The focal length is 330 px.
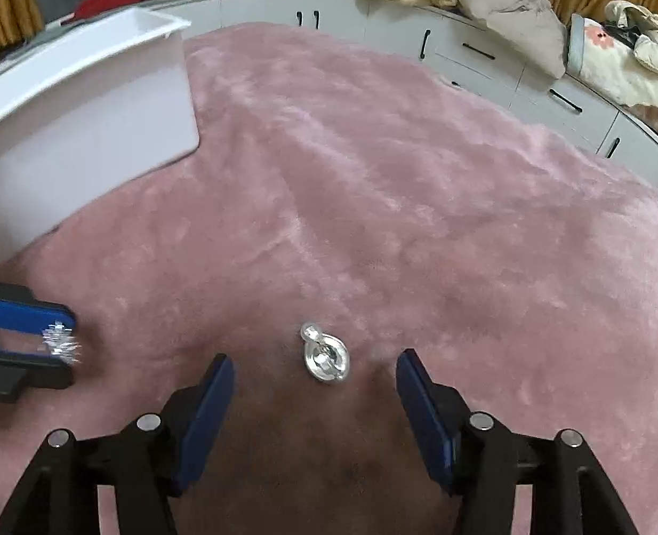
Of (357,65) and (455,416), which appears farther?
(357,65)

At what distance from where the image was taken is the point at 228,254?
0.530ft

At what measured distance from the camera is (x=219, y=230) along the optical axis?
16.9cm

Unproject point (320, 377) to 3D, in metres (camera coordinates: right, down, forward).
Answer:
(-0.003, 0.045, 0.129)

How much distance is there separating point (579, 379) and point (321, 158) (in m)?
0.187

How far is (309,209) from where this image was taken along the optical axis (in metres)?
0.180

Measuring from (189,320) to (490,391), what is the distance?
137 millimetres

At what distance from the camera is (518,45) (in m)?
0.709

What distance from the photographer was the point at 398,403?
0.125 meters

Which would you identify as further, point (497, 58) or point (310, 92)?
point (497, 58)

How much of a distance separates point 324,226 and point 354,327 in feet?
0.192

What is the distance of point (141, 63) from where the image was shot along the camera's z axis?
0.134 m

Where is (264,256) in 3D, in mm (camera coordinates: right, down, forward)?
(-32, -6, 163)

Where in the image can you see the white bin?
(49, 131)

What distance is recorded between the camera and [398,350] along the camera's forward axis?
0.139m

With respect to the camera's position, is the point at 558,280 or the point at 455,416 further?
the point at 558,280

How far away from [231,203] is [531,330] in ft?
0.559

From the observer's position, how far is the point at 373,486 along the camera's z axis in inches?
3.99
